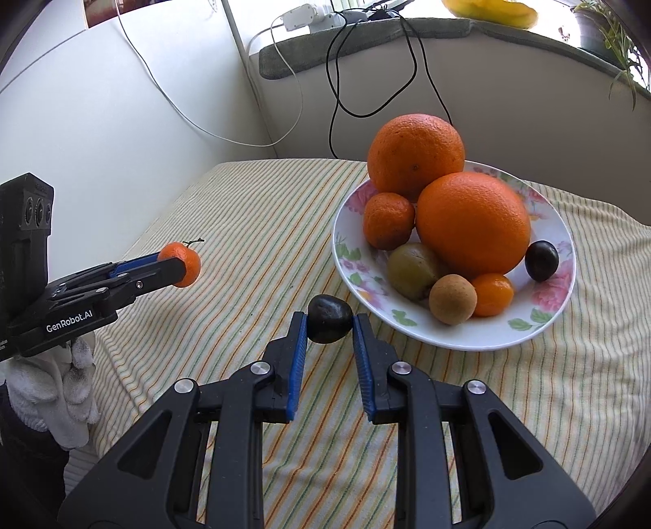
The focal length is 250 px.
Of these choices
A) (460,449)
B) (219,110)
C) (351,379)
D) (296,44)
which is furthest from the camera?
(219,110)

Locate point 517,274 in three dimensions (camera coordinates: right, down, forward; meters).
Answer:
(0.129, 0.011, 0.134)

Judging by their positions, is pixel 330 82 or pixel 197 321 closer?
pixel 197 321

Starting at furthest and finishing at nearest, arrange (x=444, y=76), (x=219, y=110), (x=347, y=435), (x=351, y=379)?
(x=219, y=110), (x=444, y=76), (x=351, y=379), (x=347, y=435)

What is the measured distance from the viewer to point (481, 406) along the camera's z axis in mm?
55

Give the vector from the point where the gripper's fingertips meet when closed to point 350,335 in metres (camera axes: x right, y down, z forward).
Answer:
(0.014, 0.013, 0.023)

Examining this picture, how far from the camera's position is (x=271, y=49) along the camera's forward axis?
37.2cm

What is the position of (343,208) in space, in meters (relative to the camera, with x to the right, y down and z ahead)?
(0.012, -0.037, 0.188)

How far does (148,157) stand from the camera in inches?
12.56

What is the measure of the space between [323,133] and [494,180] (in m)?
0.439

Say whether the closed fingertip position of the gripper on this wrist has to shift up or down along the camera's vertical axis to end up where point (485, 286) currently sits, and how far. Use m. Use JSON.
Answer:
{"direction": "up", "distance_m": 0.021}

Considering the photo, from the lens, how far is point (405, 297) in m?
0.138

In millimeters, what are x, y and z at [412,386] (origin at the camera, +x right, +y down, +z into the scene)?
(27, 40, 68)

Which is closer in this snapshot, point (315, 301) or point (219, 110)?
point (315, 301)

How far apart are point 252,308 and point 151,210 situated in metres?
0.320

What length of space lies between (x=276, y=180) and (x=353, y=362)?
255mm

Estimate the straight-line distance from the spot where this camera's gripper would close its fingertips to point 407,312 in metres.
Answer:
0.042

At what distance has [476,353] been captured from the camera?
0.121 meters

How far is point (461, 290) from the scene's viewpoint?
0.103 m

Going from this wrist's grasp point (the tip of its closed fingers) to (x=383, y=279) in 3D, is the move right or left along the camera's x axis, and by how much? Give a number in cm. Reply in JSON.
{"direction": "right", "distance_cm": 3.3}

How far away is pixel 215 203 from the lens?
1.042 ft

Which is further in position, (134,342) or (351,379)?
(134,342)

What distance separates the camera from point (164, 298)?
21.3 centimetres

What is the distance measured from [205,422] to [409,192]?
16.7 centimetres

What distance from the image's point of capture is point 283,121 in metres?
0.504

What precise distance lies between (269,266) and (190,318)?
0.276ft

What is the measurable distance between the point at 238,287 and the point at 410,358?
14.7 centimetres
